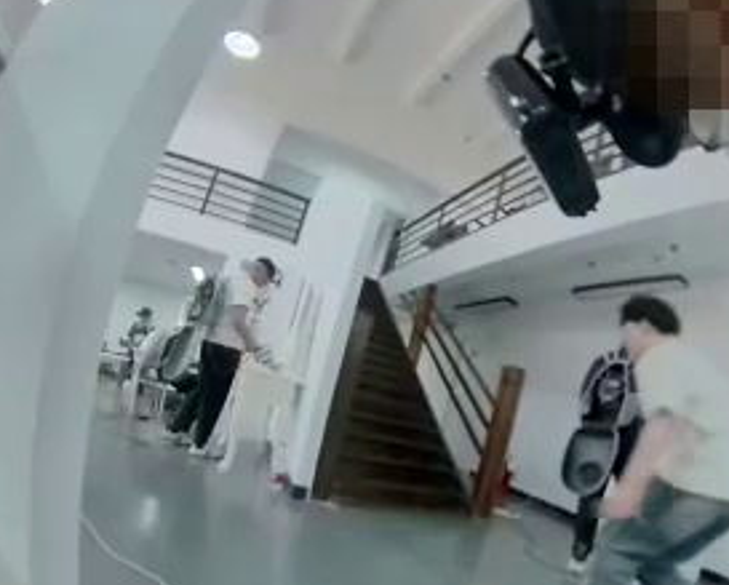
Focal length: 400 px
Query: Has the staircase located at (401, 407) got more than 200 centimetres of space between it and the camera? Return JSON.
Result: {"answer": true}
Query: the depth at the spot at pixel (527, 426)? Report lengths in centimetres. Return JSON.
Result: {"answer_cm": 422.5}
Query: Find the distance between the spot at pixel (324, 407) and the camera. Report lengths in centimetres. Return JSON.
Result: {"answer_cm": 251.7}
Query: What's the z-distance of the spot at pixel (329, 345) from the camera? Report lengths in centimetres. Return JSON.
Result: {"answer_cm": 261.3}
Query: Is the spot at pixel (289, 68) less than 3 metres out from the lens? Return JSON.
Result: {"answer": false}
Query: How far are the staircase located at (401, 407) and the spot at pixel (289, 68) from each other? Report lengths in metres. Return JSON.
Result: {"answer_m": 6.254}
